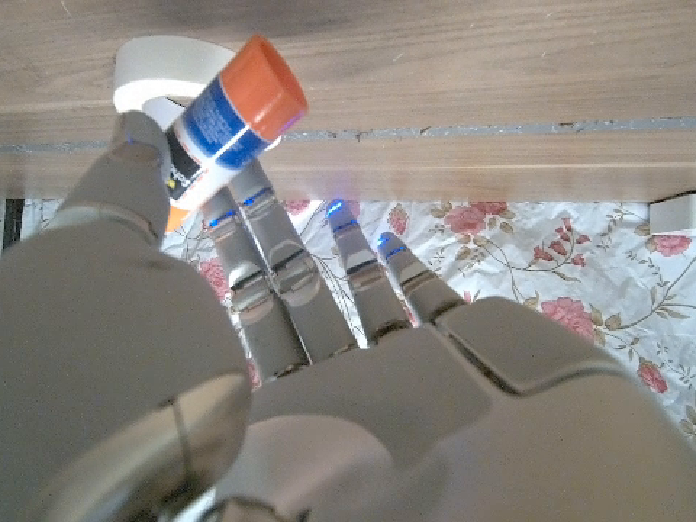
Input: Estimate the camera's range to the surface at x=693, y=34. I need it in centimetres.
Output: 17.8 centimetres
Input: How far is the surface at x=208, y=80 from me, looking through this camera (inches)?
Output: 7.4 inches
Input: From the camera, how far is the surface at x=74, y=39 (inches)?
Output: 7.4 inches
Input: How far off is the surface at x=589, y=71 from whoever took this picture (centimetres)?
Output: 21.0 centimetres
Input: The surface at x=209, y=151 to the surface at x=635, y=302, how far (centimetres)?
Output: 59.9 centimetres
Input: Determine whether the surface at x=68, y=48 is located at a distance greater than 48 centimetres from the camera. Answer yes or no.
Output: no
